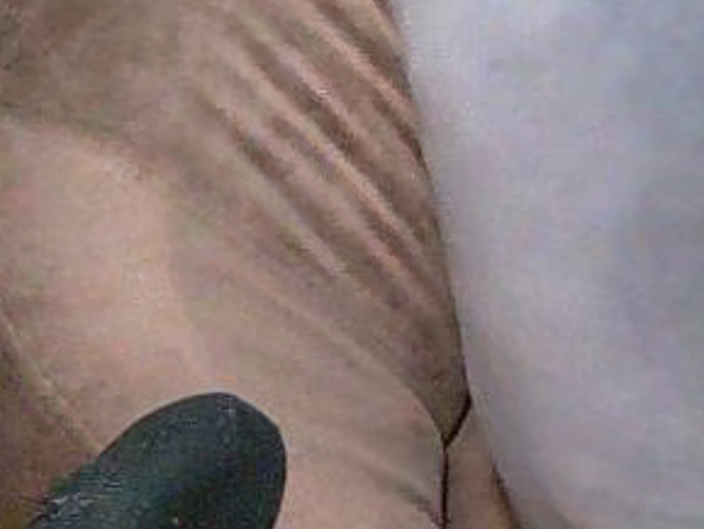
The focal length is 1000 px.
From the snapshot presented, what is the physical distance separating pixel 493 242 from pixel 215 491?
0.275 m

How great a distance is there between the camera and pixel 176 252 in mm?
475

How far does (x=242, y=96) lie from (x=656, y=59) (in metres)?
0.305

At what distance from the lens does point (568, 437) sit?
1.195 feet

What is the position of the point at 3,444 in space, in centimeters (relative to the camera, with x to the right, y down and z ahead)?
(-12.2, 6.5, 36.9)

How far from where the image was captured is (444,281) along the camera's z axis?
0.604 meters

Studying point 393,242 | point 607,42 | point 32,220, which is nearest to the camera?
point 607,42

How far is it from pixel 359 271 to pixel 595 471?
229 millimetres

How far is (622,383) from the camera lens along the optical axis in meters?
0.335

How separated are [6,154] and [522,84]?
0.258 metres

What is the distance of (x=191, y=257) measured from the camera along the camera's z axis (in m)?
0.481

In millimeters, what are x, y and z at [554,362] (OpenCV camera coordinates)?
(73, 35, 350)

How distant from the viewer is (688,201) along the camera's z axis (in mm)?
289

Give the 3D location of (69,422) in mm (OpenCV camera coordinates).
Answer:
(-100, 58, 372)

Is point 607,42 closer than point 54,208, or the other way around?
point 607,42

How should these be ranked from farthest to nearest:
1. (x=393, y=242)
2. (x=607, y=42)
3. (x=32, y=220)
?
(x=393, y=242) → (x=32, y=220) → (x=607, y=42)

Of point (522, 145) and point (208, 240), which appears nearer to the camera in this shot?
point (522, 145)

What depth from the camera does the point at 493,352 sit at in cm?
37.8

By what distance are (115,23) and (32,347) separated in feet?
0.663

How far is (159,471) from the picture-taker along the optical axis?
0.260 ft

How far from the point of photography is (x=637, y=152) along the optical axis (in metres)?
0.291

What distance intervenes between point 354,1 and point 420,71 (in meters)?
0.261

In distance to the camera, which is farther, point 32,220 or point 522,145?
point 32,220
